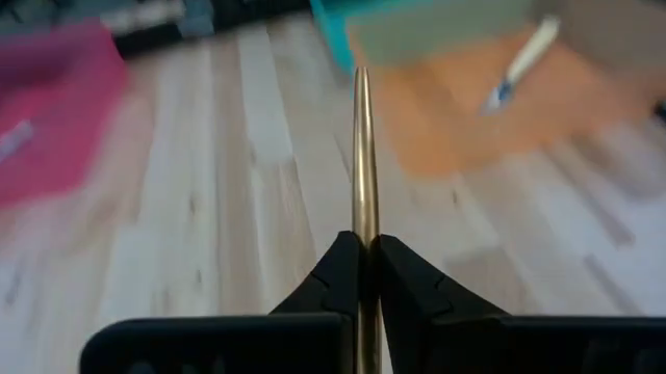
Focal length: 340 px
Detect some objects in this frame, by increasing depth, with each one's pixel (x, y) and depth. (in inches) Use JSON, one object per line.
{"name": "orange sheet", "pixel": [428, 109], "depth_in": 13.5}
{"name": "white and blue brush", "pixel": [547, 31], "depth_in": 14.4}
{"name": "pink sheet", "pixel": [66, 81], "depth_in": 19.1}

